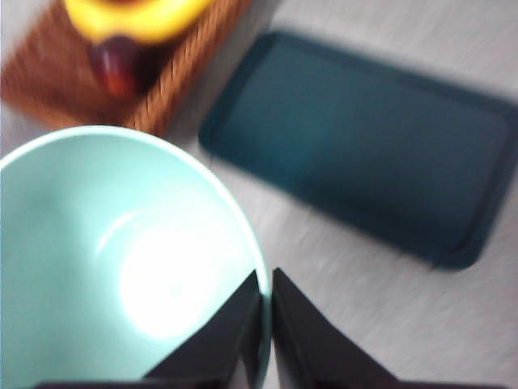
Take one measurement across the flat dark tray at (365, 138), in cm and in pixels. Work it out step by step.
Physical size ≈ 26.5 cm
Edge pixels: (230, 79), (503, 197)
Size in the image = √((503 − 230)² + (197 − 79)²) = 297 px
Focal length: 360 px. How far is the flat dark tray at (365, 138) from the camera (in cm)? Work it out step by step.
Distance from the camera = focal length × physical size ÷ size in the image = 360 × 26.5 ÷ 297 = 32.1 cm
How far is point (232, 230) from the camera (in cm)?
15.0
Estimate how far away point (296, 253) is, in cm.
30.8
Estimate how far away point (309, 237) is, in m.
0.310
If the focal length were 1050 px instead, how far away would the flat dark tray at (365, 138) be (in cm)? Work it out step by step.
Distance from the camera = focal length × physical size ÷ size in the image = 1050 × 26.5 ÷ 297 = 93.7 cm
